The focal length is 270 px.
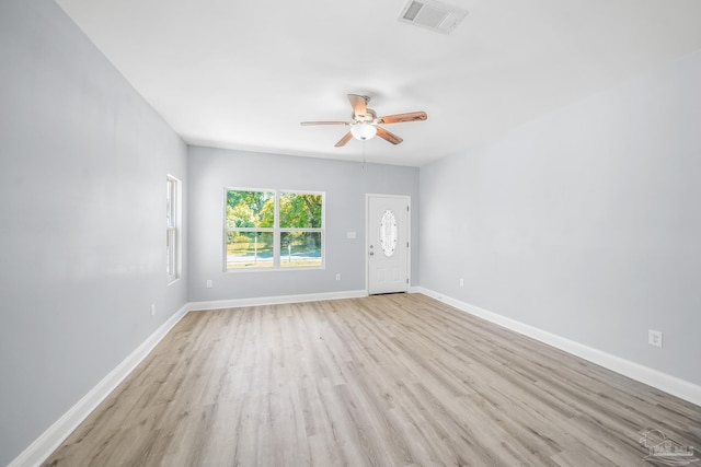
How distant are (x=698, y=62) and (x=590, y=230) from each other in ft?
4.84

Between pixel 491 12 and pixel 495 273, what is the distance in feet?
10.7

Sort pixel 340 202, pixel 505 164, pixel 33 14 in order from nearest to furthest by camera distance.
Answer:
pixel 33 14
pixel 505 164
pixel 340 202

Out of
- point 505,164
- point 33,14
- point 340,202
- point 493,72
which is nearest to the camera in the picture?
point 33,14

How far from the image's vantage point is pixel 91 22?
1820 mm

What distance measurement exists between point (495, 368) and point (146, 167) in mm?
4113

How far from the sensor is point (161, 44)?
203 cm

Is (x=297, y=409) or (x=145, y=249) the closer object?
(x=297, y=409)

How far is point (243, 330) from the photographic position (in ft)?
11.8

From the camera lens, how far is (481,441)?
5.53ft

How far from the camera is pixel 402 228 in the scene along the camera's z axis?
5.80 metres

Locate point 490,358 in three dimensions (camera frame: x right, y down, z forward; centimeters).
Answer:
(145, 129, 282)

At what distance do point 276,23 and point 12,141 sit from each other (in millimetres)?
1602

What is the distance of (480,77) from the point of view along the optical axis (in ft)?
7.98

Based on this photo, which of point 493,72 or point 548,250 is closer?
point 493,72

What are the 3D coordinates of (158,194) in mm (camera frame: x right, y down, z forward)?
(-2298, -471, 3256)

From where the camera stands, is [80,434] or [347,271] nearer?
[80,434]

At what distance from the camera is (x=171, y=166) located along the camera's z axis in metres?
3.70

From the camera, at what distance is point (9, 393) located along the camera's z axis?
1342mm

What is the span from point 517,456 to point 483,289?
288 cm

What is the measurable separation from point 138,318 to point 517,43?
4.11m

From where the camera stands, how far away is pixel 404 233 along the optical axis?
581 cm

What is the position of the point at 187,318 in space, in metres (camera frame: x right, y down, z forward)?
(-2.42, 1.27, 4.06)
